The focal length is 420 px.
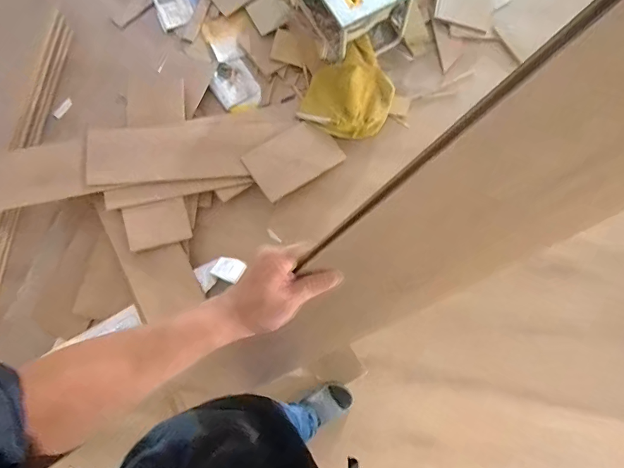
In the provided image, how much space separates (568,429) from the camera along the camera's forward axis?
4.360ft

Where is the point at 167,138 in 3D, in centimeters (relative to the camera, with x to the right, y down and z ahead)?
(-51.9, -34.5, 149.6)

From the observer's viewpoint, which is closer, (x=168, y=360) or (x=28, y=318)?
(x=168, y=360)

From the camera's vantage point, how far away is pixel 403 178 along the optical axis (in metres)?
0.325

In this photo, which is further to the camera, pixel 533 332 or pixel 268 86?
pixel 268 86

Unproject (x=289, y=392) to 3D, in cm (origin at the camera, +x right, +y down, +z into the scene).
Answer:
(-7.2, 51.1, 134.4)

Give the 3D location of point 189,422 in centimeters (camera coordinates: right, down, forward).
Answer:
(-15.3, 23.6, 52.2)

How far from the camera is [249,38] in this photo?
1.763 m

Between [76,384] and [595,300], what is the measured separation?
148.3cm

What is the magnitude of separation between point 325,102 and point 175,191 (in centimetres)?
65.1

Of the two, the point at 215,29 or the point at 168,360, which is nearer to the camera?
the point at 168,360

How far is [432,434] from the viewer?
1387 millimetres

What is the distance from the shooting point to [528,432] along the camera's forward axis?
1340mm

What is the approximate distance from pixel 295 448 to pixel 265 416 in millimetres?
63

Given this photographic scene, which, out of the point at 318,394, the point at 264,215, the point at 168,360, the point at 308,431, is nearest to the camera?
the point at 168,360

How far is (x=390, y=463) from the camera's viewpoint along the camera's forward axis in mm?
1371

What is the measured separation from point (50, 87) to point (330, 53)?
45.28 inches

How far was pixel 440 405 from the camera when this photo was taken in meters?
1.404

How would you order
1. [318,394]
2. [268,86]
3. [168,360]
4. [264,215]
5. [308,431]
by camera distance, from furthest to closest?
[268,86]
[264,215]
[318,394]
[308,431]
[168,360]

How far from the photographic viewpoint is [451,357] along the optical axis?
4.660 ft

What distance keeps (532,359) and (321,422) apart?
0.724 m

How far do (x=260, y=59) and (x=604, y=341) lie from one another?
1.613m

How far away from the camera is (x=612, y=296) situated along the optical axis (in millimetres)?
1325
